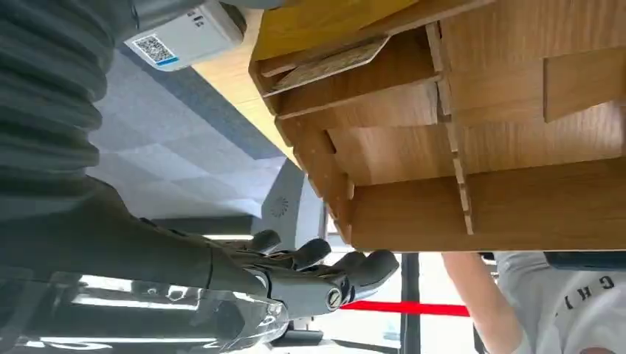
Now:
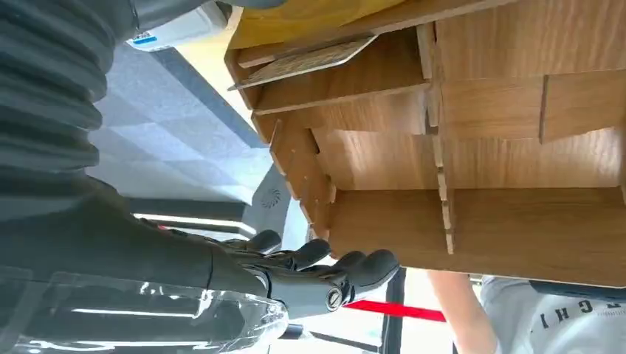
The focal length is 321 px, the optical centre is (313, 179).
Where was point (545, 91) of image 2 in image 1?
[546, 73]
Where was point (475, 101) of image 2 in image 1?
[481, 88]
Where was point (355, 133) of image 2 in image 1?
[370, 129]
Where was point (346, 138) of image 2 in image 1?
[361, 135]
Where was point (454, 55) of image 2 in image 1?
[459, 48]
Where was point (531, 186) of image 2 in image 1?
[541, 165]
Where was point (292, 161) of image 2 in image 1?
[313, 161]
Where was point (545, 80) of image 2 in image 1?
[545, 63]
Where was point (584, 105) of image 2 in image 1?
[583, 82]
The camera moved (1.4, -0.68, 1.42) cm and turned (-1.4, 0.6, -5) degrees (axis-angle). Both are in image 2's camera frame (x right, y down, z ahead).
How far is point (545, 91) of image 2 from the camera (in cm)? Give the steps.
Match in image 1: (546, 73)
Lens distortion: small
Corrected for the turn = (546, 73) rotated by (1.4, -0.6, 5) degrees = (551, 86)
Parallax in x = 551 - 545 = 6 px, too small to triangulate
Depth ≈ 15.8 cm
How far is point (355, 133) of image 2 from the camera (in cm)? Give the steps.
Match in image 1: (370, 129)
Lens distortion: small
Corrected for the turn = (370, 129) rotated by (1.4, -0.6, 5) degrees = (371, 126)
Parallax in x = 371 - 355 = 16 px
Pixels from centre = 371 - 313 = 58 px
Depth = (focal length · move right - pixels from centre · move ahead) / parallax = (321 · 1.4 - 58 · 1.42) / 16 = (449.4 - 82.36) / 16 = 367.04 / 16 = 22.9 cm
